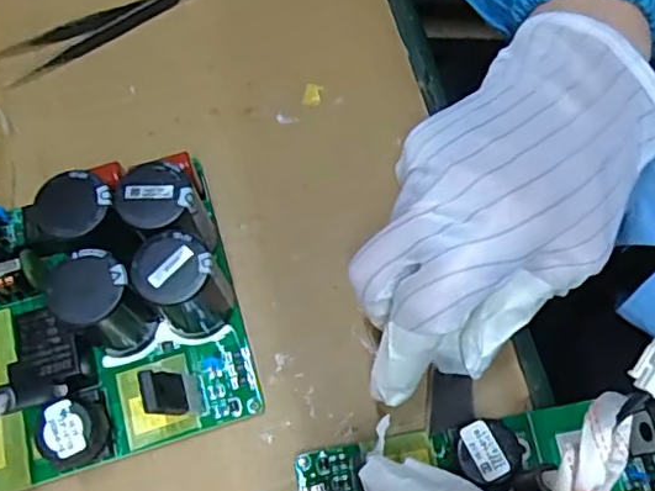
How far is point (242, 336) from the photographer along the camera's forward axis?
0.941 ft

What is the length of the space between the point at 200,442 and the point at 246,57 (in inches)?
7.31

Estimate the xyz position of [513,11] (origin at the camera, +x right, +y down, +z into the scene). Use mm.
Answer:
(81, -102, 295)

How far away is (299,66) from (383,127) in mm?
53

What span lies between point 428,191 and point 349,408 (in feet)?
0.312

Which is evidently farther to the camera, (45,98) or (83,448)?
(45,98)

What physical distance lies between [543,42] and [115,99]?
0.205m

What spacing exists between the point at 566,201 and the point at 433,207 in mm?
46

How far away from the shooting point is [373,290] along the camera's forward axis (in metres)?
0.251

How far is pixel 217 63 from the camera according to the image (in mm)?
344

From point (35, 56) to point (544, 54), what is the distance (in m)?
0.249

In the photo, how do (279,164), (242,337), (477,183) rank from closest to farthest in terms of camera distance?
1. (477,183)
2. (242,337)
3. (279,164)

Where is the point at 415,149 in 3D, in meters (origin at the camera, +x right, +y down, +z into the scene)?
(0.034, -0.037, 0.266)

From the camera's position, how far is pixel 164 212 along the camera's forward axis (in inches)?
10.31

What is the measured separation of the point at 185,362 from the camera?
0.939 ft

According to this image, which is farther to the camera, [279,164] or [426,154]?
[279,164]

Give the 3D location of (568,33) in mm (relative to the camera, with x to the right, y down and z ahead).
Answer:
(94, -83, 264)

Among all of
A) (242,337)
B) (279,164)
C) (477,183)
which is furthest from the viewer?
(279,164)

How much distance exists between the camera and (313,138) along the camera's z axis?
1.079 ft

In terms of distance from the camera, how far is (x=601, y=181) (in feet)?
0.799

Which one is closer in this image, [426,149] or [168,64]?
[426,149]

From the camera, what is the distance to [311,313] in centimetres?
29.5

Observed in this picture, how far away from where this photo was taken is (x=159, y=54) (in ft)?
1.147
